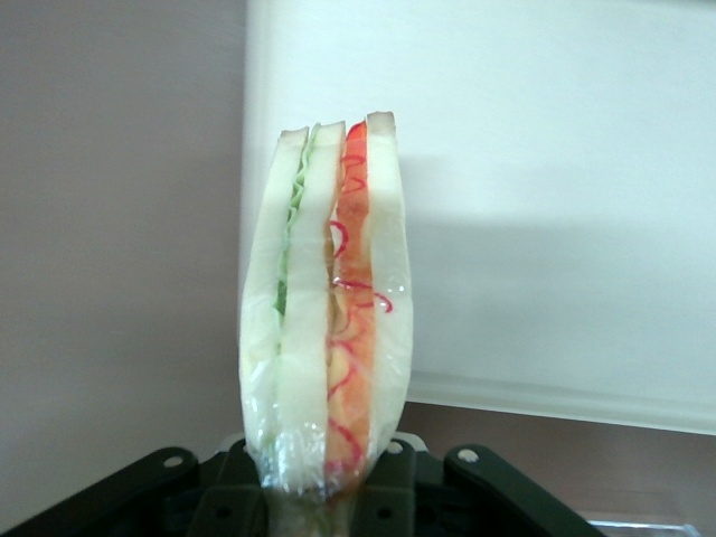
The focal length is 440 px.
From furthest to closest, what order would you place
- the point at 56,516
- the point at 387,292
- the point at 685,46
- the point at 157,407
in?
the point at 157,407 → the point at 685,46 → the point at 387,292 → the point at 56,516

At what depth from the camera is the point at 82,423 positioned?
328 millimetres

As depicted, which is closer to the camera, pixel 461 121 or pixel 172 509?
pixel 172 509

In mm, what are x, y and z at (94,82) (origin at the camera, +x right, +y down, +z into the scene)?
(-155, -112, 250)

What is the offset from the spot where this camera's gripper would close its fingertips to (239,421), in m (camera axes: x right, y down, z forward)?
(-0.077, 0.055, 0.154)

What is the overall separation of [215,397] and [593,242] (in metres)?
0.280

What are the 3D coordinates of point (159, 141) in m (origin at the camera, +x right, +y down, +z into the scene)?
(-0.122, -0.080, 0.260)

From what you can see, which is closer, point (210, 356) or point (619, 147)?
point (619, 147)

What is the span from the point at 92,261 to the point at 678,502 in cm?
46.6

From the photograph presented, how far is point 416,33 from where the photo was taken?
0.237 meters

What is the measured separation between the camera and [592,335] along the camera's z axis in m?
0.292

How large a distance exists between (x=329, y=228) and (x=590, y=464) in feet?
1.013

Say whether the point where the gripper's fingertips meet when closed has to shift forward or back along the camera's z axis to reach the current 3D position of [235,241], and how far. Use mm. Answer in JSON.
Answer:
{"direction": "forward", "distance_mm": 116}

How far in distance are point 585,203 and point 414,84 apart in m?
0.126

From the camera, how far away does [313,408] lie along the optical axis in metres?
0.109

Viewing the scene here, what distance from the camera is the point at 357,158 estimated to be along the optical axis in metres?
0.151

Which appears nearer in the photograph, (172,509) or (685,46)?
(172,509)

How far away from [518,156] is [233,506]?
23.7 centimetres

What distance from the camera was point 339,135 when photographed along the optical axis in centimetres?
16.0

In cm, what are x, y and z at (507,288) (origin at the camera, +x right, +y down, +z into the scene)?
(9.5, 0.9, 28.3)

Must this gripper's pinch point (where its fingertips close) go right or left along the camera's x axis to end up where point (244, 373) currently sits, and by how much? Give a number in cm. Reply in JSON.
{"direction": "left", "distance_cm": 1.9}

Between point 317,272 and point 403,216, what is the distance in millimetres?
33

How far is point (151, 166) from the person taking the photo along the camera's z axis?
10.44 inches

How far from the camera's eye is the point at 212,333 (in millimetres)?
301

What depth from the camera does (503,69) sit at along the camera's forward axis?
0.242 metres

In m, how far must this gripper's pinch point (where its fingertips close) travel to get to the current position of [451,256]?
0.147

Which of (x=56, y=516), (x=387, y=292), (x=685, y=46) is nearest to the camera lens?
(x=56, y=516)
